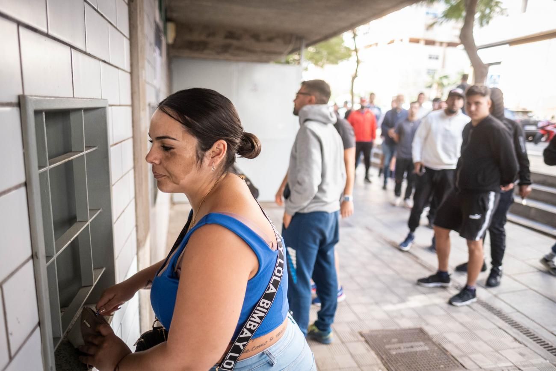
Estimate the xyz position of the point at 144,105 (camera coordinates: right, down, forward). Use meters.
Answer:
(-0.78, -0.47, 2.21)

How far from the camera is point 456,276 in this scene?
4480mm

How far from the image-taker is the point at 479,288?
13.6 feet

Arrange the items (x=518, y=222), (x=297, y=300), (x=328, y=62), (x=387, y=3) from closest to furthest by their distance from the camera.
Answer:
(x=297, y=300) → (x=387, y=3) → (x=518, y=222) → (x=328, y=62)

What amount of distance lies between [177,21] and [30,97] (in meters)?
5.86

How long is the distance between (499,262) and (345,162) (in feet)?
7.18

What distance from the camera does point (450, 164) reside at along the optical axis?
487cm

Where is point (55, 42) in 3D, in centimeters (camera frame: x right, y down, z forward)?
(-58, -37, 98)

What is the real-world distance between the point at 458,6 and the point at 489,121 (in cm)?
662

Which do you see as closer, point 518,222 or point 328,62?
point 518,222

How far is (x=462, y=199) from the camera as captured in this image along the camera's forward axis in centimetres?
372

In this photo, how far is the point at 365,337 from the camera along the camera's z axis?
3213 millimetres

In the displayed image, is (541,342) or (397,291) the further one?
(397,291)

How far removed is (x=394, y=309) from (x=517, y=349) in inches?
40.1

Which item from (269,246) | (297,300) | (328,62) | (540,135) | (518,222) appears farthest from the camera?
(328,62)

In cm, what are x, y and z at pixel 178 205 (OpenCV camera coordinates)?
(-188, 39, 718)

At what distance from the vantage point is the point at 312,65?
738 inches

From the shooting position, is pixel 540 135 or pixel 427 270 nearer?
pixel 427 270

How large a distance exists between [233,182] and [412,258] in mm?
4296

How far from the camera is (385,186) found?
9.13 meters

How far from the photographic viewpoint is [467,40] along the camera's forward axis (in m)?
7.41

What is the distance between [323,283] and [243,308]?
81.8 inches

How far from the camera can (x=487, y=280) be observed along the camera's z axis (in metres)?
4.23
